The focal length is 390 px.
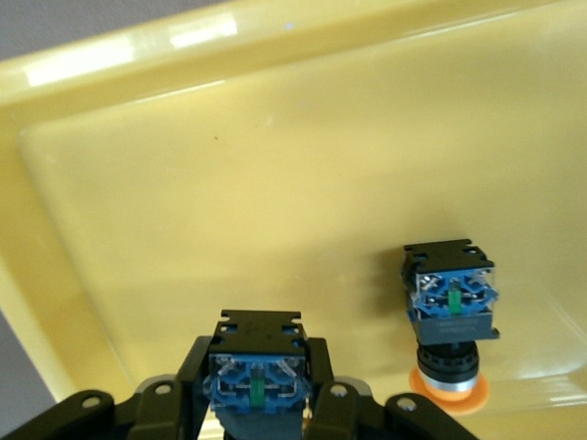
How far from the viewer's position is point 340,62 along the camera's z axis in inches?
6.41

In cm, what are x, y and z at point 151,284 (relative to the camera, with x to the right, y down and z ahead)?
(-7.7, 3.5, 20.8)

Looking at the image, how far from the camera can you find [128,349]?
0.23m

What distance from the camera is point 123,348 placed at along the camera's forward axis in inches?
8.89

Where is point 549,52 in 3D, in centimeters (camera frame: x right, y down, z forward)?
(10.5, -6.9, 15.7)

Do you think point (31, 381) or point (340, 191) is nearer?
point (340, 191)

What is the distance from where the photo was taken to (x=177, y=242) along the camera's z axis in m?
0.20

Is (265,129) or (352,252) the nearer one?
(265,129)

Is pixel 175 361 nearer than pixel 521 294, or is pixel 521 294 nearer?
pixel 521 294

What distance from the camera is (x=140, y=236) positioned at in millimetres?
198

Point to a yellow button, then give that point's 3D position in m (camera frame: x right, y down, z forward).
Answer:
(258, 385), at (-0.012, 0.057, 0.132)

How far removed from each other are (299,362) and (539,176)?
138 millimetres

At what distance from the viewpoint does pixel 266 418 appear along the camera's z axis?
5.18 inches

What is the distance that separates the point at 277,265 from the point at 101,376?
0.12m

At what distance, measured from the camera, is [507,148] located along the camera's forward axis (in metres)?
0.17

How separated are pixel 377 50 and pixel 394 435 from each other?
0.14 m

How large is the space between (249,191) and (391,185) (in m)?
0.07

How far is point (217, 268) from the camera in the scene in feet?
0.66
